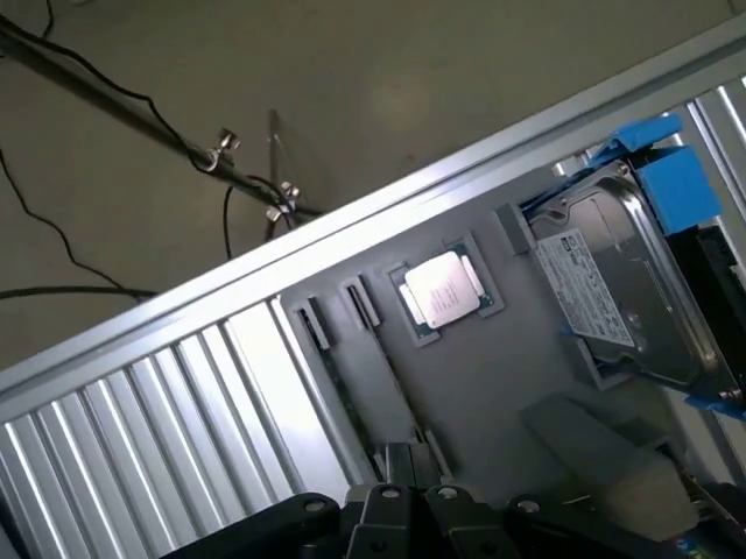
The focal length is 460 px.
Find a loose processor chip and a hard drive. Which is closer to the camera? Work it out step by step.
Loose processor chip: pixel (443, 290), depth ≈ 30.0 cm
Hard drive: pixel (618, 292), depth ≈ 20.2 cm
Comparison: 20.2 < 30.0
Answer: hard drive
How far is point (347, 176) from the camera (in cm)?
118.1
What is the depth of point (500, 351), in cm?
30.9
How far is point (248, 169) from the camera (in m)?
1.199
